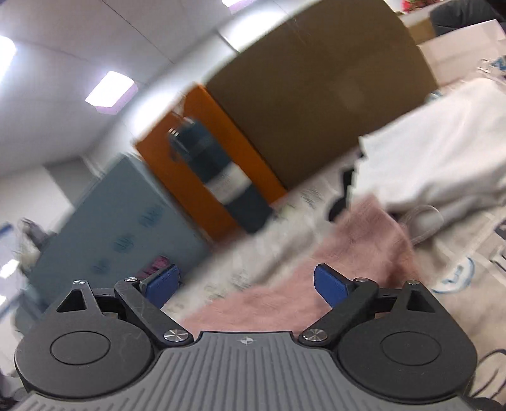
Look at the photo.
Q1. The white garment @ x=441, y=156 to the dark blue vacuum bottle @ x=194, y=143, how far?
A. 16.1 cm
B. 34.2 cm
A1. B.

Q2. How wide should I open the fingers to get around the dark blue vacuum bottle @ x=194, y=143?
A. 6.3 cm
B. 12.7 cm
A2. A.

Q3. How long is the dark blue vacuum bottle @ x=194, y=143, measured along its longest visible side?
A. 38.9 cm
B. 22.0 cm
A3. B.

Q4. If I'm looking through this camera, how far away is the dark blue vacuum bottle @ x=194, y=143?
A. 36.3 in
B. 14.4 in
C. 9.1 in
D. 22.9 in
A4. B.

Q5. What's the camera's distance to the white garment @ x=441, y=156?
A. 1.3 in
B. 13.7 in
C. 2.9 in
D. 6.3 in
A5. D.

